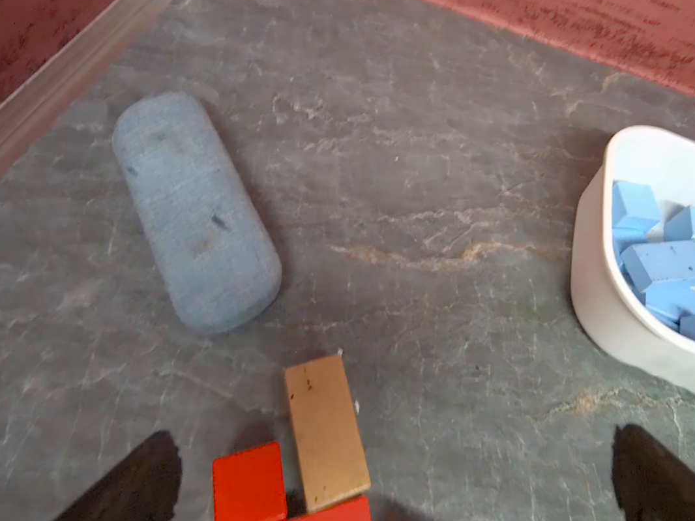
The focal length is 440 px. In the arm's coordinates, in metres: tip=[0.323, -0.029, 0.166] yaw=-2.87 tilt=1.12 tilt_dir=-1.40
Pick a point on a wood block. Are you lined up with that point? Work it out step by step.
Wood block: pixel (326, 430)
Where the gripper would land, going straight down: (335, 501)
Offset right in the image ≈ -0.006 m
Offset up in the image ≈ 0.027 m
Image right, in the arm's axes = (cos(yaw), sin(yaw)) = (cos(-2.87), sin(-2.87)) = (-0.963, -0.268)
Image up, in the arm's axes = (-sin(yaw), cos(yaw)) = (0.268, -0.963)
Move = offset right × image right + offset up × image up = -0.006 × (-0.963, -0.268) + 0.027 × (0.268, -0.963) = (0.013, -0.024) m
New position = tip + move = (0.323, -0.029) + (0.013, -0.024) = (0.336, -0.053) m
Length of the move = √(0.013² + (-0.024)²) = 0.027 m
Lined up (within 0.02 m)? 0.027 ≥ 0.02, so no
